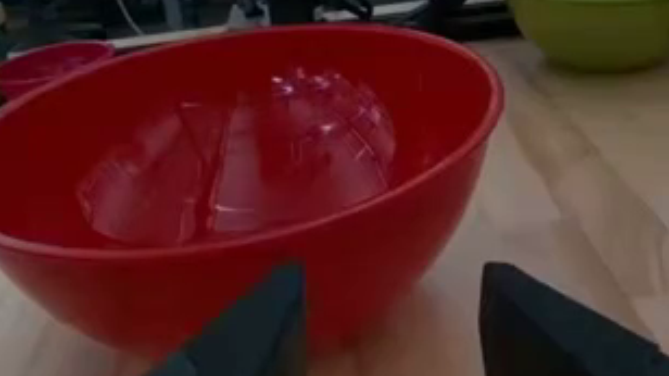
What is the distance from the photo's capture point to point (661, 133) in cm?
49.7

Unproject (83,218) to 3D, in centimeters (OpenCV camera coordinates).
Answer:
(-12.9, 1.6, 36.4)

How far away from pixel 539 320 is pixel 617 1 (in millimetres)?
518

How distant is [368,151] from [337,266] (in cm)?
14.8

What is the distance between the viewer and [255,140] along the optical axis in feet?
1.358

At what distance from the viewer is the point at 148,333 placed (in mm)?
269

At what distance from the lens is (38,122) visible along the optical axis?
366 mm

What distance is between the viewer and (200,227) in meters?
0.375

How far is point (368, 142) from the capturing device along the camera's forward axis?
40.1 centimetres

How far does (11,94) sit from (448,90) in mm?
451

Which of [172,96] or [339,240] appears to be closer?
[339,240]

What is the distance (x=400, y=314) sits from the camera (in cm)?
36.0

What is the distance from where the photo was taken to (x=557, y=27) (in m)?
0.578

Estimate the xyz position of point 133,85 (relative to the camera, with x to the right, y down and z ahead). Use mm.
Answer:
(-119, -61, 417)

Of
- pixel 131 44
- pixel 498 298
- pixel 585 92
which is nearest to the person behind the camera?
pixel 498 298

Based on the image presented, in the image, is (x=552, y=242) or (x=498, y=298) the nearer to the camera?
(x=498, y=298)

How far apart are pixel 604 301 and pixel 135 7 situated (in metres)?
3.499

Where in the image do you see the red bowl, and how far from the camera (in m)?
(224, 170), 0.398 m
